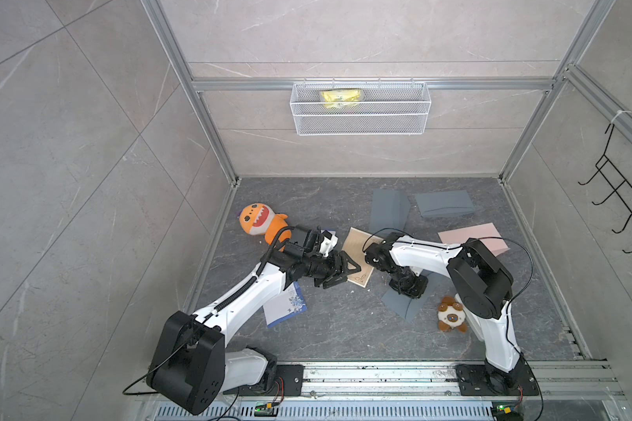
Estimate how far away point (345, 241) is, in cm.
102.3
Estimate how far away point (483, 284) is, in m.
0.526
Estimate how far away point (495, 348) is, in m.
0.615
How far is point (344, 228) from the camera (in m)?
1.067
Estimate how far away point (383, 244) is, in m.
0.717
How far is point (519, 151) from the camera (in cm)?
114.1
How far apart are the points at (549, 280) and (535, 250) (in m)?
0.121
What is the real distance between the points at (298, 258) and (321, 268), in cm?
7.7
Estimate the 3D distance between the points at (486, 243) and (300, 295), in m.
0.588
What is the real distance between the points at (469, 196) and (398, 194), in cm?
28.9
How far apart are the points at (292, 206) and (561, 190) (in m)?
0.961
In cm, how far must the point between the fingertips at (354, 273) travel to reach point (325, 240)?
12.4
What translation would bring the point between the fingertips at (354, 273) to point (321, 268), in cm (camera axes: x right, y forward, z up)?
-8.1, -8.9, 3.6
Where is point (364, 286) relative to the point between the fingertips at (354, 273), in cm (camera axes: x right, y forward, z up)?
3.2, 11.5, -6.8
